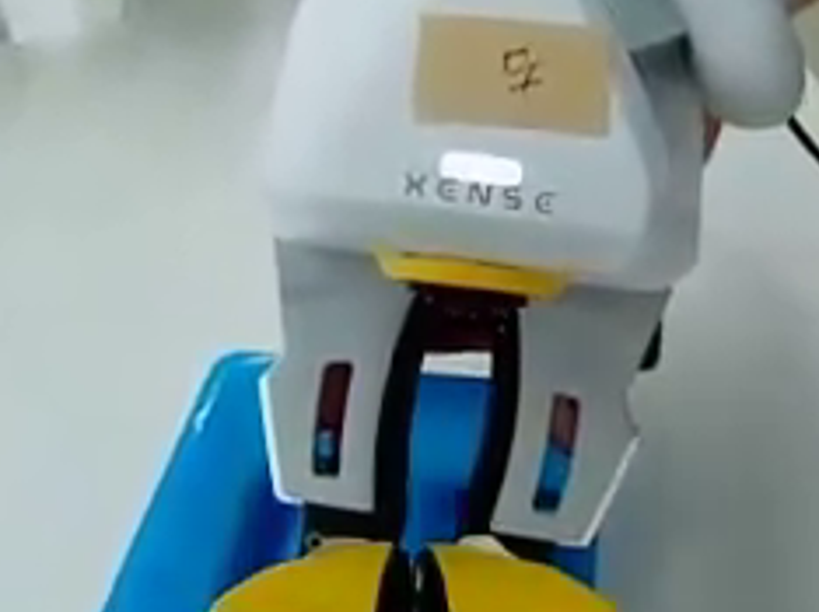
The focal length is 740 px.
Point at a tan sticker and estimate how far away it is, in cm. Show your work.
Pixel: (498, 71)
Endpoints: (419, 66), (611, 82)
Span in the image = √((611 − 419)² + (82 − 66)²) = 193 px
True span ≈ 2.6 cm
Distance from the camera = focal length × true span ÷ span in the image = 740 × 2.6 ÷ 193 = 10.0 cm
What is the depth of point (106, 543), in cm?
22.7
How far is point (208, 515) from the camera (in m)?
0.210
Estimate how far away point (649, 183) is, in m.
0.095
